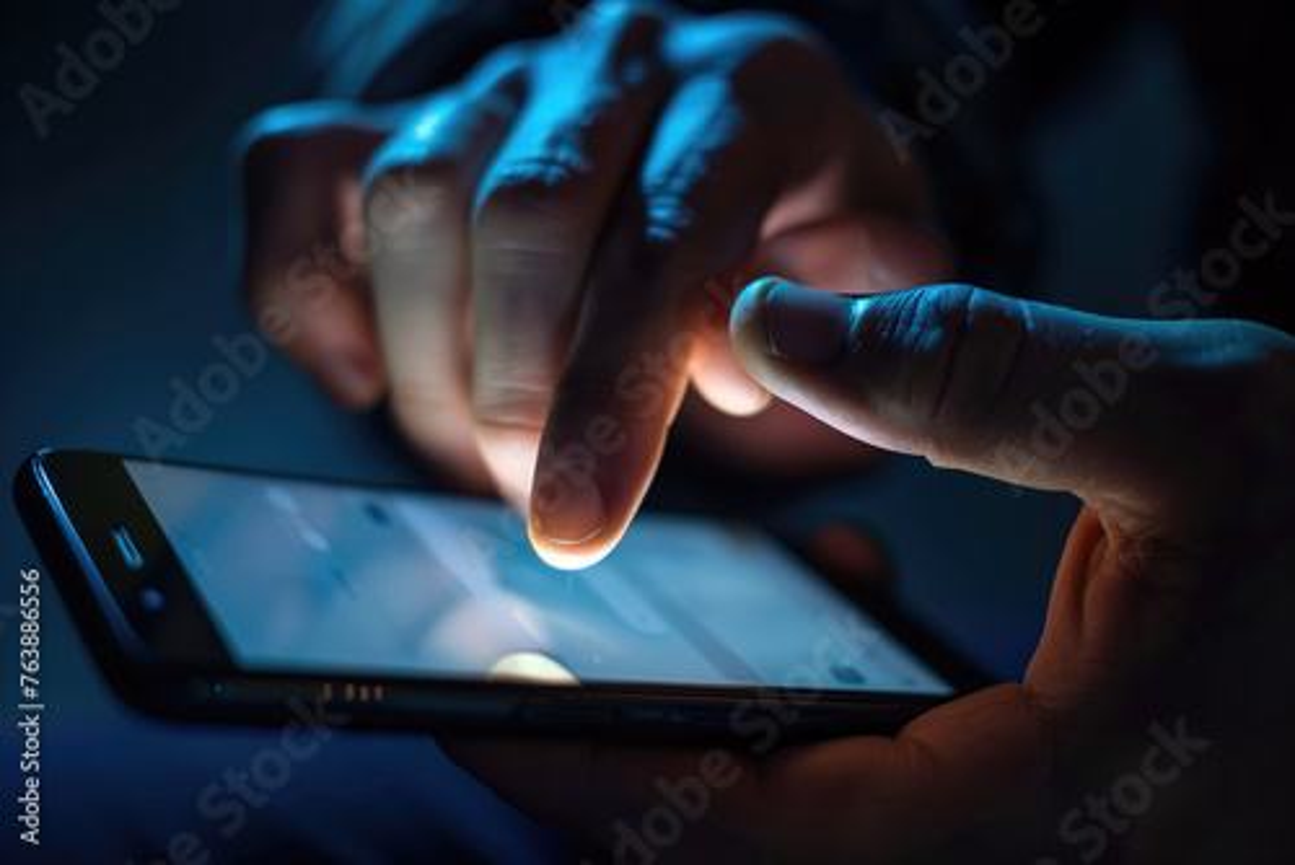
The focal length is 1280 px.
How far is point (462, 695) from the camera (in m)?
0.147
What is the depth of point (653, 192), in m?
0.186
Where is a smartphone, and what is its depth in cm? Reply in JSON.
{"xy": [459, 615], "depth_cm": 17.1}
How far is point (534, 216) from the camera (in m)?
0.183
